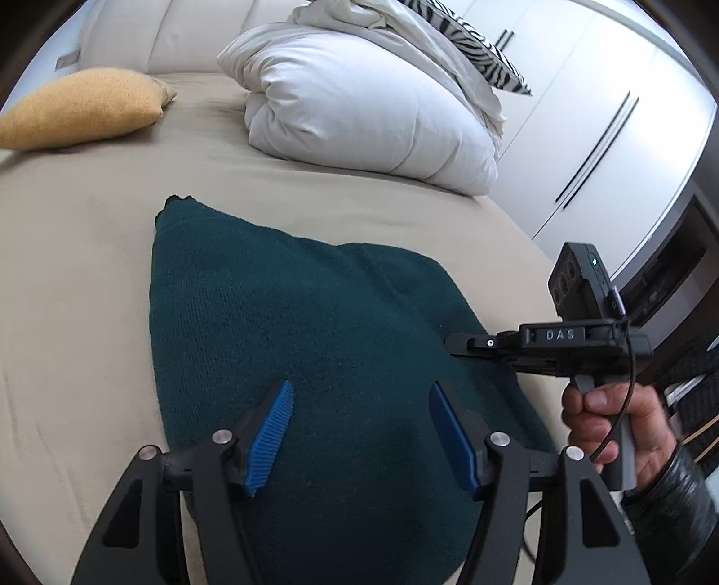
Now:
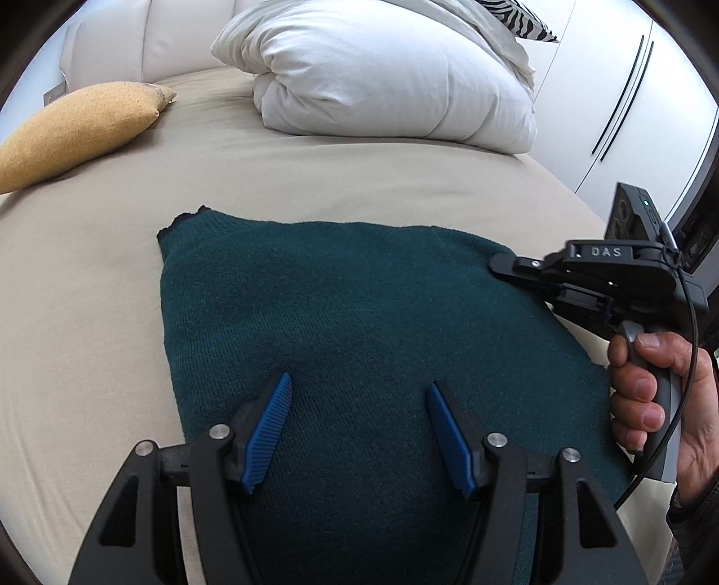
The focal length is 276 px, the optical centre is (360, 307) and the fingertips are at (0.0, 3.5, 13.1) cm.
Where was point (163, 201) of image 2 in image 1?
[158, 195]
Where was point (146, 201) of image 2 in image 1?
[144, 192]
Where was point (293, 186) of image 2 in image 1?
[265, 201]
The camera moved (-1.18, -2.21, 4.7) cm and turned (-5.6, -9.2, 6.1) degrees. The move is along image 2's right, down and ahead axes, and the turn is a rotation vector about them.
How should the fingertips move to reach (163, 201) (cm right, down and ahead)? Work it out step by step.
Same point in image 1: (158, 195)
Lens distortion: too large to triangulate
Depth by eye ≈ 19.1 cm
Right of the camera ≈ -18.0 cm
Down from the camera ≈ -9.7 cm
Offset = (right, down, depth) − fingertips = (-18.0, -9.7, 19.1) − (0.0, 3.5, 13.1) = (-18.0, -13.2, 6.0) cm
If I closed now, would that point be between the fingertips? no
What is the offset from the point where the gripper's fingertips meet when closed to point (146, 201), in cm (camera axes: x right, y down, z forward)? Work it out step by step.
Same point in image 1: (144, 192)
Lens distortion: too large to triangulate
Depth by eye ≈ 18.7 cm
Right of the camera ≈ -20.2 cm
Down from the camera ≈ -9.9 cm
Offset = (right, down, depth) − fingertips = (-20.2, -9.9, 18.7) − (0.0, 3.5, 13.1) = (-20.2, -13.4, 5.6) cm
If I closed now, would that point be between the fingertips? no
